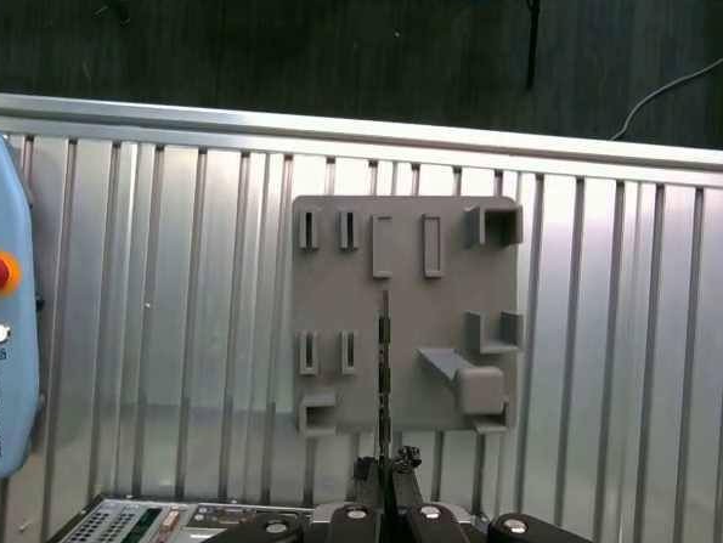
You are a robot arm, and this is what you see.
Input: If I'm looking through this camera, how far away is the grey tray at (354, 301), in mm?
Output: 437
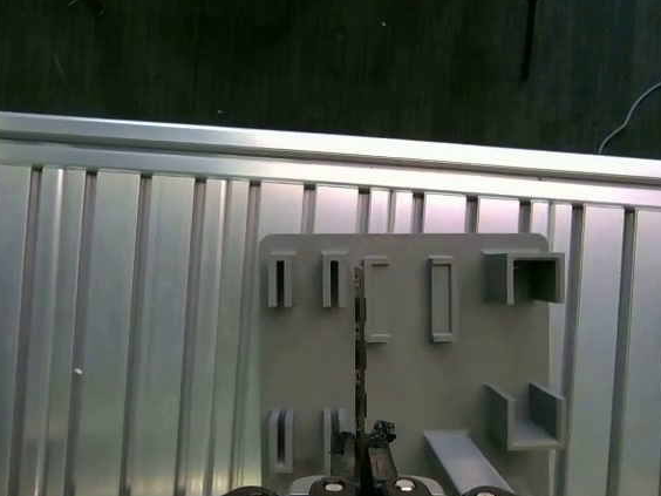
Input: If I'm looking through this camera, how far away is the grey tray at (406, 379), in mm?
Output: 330
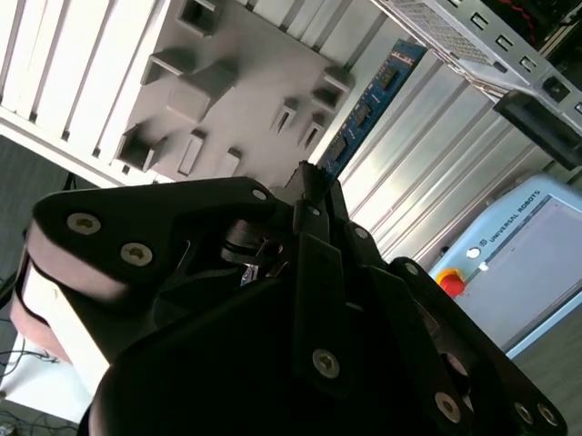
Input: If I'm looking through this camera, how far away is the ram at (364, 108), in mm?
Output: 154
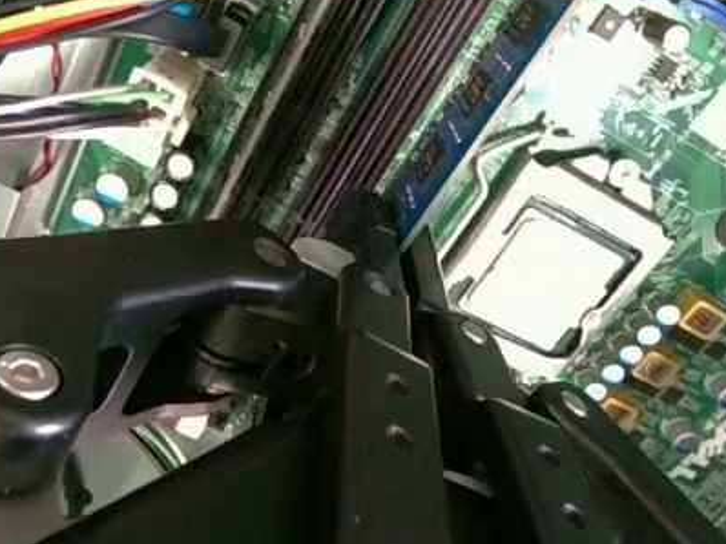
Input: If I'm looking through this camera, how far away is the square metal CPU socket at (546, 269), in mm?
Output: 189
